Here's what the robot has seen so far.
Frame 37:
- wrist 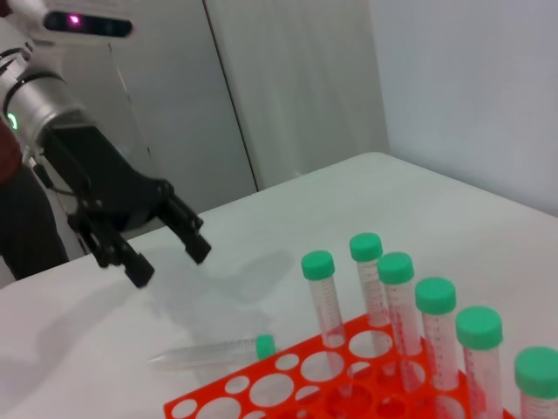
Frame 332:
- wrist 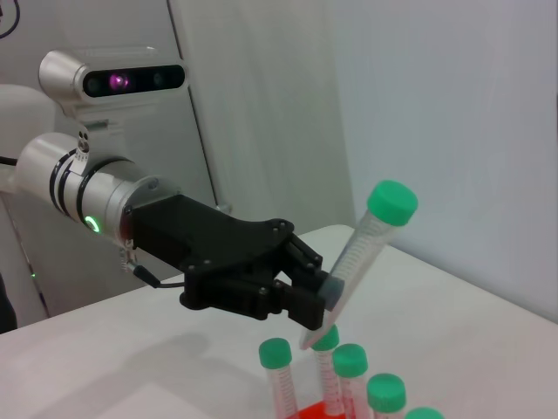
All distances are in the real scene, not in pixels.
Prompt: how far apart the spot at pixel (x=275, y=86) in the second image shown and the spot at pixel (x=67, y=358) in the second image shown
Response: Just about 0.832 m.

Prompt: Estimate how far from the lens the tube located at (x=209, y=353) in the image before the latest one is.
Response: About 0.477 m.

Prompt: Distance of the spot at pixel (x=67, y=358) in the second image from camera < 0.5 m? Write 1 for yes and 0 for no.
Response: 0

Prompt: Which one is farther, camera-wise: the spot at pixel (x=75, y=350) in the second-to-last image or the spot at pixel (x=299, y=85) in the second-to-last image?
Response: The spot at pixel (x=299, y=85) in the second-to-last image is farther.

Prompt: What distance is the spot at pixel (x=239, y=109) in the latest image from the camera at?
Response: The depth is 1.498 m.

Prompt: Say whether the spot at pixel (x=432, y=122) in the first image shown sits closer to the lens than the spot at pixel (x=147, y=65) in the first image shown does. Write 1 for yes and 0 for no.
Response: 1

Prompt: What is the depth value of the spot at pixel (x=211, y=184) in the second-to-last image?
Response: I'd estimate 1.976 m.

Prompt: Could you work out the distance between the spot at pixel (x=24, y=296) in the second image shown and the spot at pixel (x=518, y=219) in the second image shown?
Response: Approximately 1.889 m.

